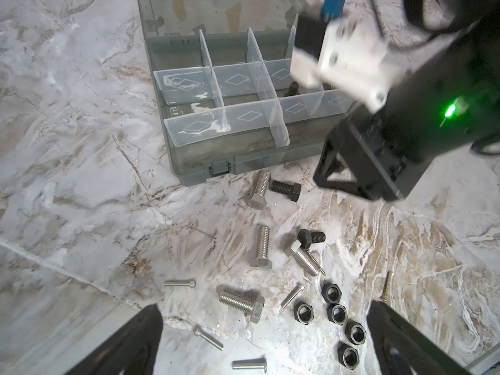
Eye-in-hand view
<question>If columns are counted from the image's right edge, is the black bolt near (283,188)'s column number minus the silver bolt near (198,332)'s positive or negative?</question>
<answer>negative</answer>
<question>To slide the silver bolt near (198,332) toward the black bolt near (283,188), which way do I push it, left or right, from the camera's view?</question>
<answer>right</answer>
